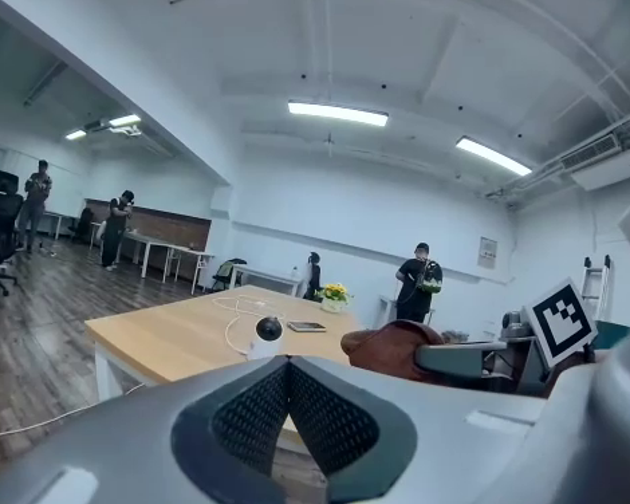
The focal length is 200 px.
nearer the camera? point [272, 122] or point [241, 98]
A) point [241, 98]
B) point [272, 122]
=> A
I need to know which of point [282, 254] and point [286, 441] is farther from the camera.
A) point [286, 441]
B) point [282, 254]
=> B
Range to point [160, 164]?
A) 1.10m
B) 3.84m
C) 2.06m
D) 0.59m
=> B
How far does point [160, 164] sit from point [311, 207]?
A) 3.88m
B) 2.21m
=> A
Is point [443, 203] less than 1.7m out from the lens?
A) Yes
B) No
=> B
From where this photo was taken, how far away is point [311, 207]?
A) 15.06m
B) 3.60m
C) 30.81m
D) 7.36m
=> B
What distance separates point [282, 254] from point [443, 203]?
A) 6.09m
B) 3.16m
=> B
